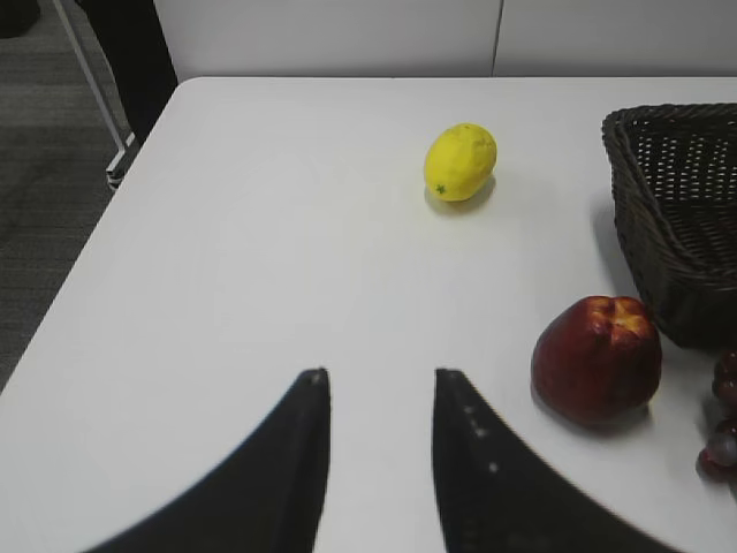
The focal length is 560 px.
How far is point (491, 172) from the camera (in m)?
0.513
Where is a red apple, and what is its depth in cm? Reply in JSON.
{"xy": [598, 360], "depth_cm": 31.7}
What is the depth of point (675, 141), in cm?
45.2
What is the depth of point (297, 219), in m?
0.505
